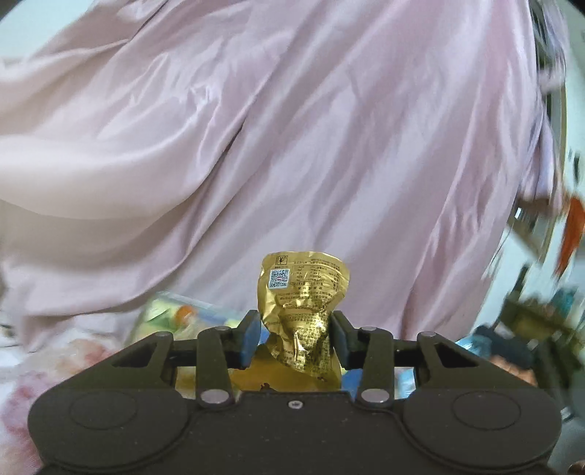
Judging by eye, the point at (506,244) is 82 cm from the camera.
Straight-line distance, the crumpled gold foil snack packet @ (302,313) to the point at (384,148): 42 cm.
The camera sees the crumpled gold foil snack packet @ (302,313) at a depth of 14 cm.
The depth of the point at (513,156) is 56 cm.
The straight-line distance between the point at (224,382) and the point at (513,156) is 86 cm.
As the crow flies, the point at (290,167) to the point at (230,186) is 15 cm.
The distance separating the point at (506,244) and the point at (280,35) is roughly 102 cm.
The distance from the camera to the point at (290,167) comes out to 45 cm.
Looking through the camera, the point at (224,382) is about 7 cm away.
